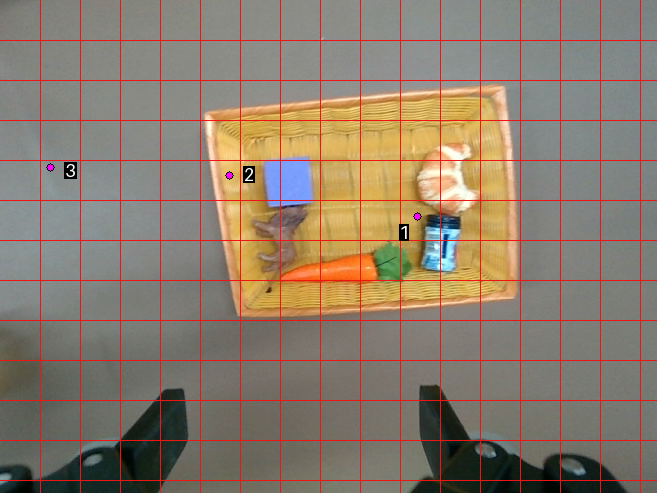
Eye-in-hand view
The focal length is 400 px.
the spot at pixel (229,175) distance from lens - 54.8 cm.
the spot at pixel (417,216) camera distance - 59.0 cm.
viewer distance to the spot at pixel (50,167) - 60.4 cm.
